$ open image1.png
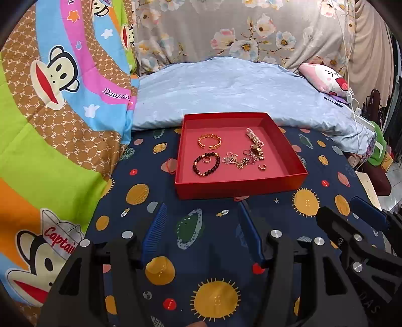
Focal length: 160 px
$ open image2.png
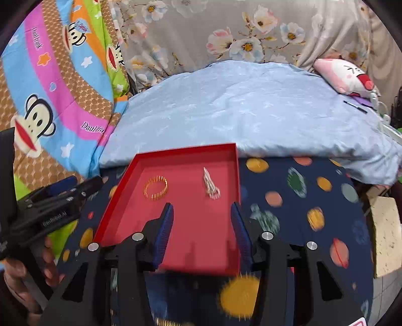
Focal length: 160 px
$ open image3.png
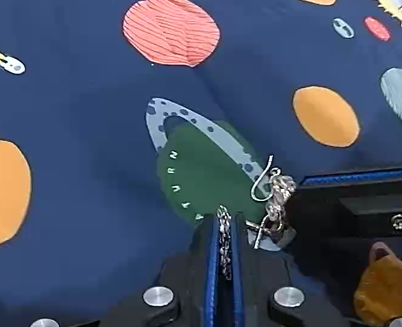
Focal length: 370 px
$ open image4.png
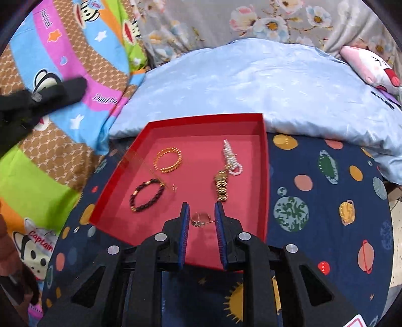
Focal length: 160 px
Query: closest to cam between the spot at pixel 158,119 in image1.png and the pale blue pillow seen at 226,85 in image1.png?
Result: The spot at pixel 158,119 in image1.png sits closer.
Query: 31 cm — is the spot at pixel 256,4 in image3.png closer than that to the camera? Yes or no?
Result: Yes.
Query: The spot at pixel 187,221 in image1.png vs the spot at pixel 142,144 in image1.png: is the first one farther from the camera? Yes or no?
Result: No.
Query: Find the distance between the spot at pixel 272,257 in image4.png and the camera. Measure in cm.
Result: Around 6.4 cm.
